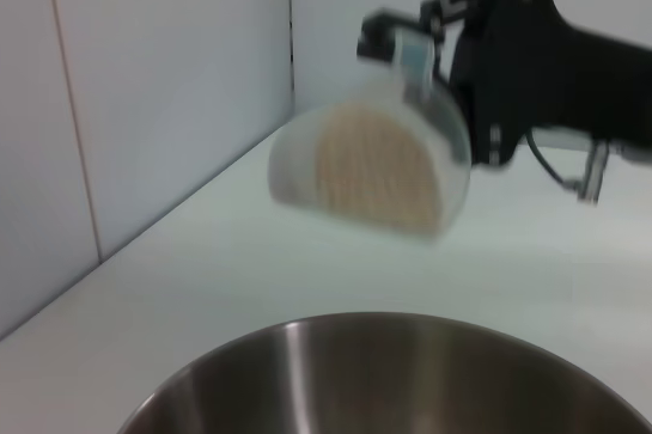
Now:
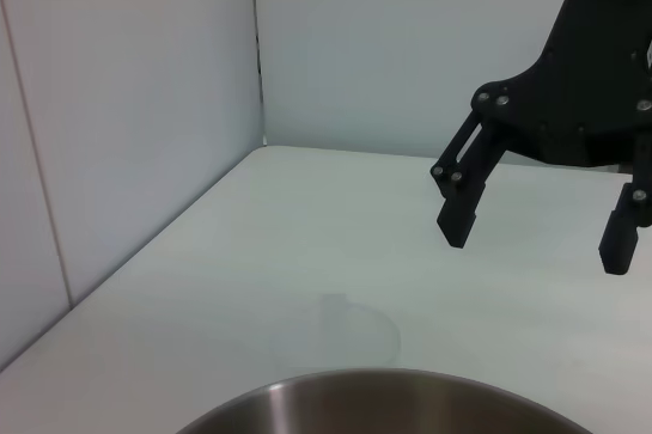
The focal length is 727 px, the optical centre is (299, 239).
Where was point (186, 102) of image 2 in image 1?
[215, 73]
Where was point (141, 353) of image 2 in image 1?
[165, 305]
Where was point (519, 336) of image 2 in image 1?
[530, 302]
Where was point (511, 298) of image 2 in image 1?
[524, 268]
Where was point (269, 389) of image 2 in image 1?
[286, 326]
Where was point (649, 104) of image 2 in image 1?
moved
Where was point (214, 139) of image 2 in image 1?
[242, 112]
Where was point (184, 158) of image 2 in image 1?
[212, 128]
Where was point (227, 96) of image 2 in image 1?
[256, 70]
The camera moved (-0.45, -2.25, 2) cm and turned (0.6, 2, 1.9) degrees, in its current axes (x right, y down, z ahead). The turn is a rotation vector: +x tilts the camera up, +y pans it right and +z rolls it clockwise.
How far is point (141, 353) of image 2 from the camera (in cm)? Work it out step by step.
Same point in image 1: (165, 305)
Lens distortion: small
Without the rotation = (165, 305) rotated by (-0.6, -2, -1.9) degrees = (141, 318)
Disparity in y = 318 - 353 = -35 px
Pixels from centre = 318 - 239 = 79 px
Depth = (focal length * move down - pixels from centre * move ahead) / disparity = (727 * (-2.25) - 79 * 2) / (-35) = (-1635.75 - 158) / (-35) = -1793.75 / (-35) = 51.2 cm
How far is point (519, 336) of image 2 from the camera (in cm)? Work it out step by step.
Same point in image 1: (530, 302)
Lens distortion: small
Without the rotation = (530, 302) rotated by (-0.6, -2, -1.9) degrees = (505, 302)
Disparity in y = 302 - 336 = -34 px
Pixels from centre = 302 - 239 = 63 px
Depth = (focal length * move down - pixels from centre * move ahead) / disparity = (727 * (-2.25) - 63 * 2) / (-34) = (-1635.75 - 126) / (-34) = -1761.75 / (-34) = 51.8 cm
